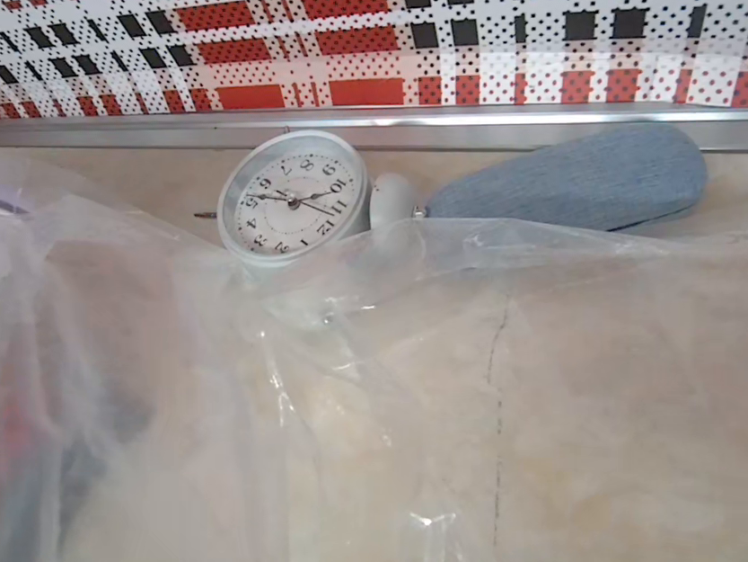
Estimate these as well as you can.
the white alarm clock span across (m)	0.106
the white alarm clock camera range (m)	0.410
